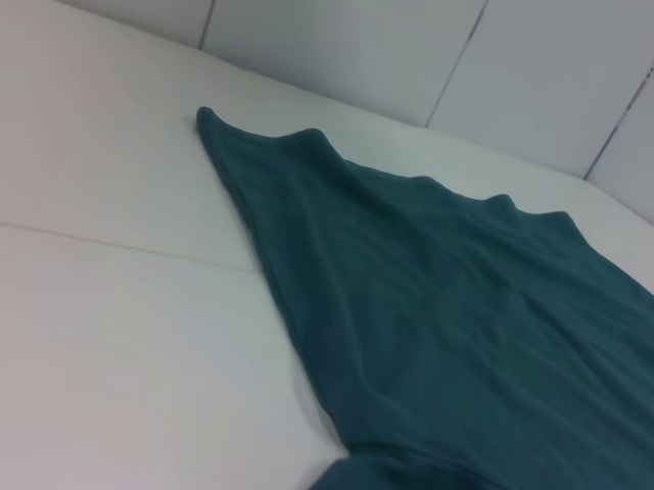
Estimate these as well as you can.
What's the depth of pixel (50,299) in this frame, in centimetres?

29.9 cm.

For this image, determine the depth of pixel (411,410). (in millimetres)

321 mm.

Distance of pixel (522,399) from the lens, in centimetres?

38.0 cm.

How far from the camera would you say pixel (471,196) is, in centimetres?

77.7 cm.

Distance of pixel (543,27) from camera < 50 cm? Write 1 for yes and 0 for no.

0

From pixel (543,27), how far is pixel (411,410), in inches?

34.5 in.

